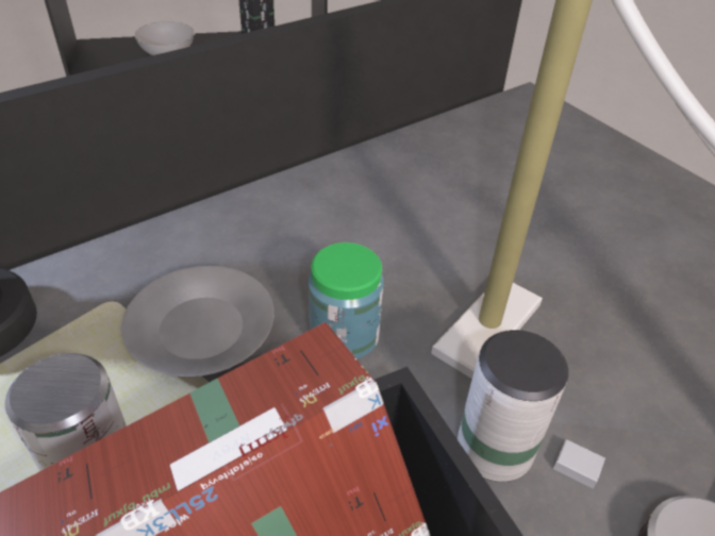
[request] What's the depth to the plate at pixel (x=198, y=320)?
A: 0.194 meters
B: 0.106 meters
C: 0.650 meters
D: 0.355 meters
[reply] C: 0.650 meters
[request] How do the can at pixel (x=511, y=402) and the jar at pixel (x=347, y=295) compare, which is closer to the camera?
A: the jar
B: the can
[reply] B: the can
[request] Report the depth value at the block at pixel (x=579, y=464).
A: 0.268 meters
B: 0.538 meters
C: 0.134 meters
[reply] B: 0.538 meters
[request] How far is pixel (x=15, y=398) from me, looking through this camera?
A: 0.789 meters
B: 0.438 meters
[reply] B: 0.438 meters
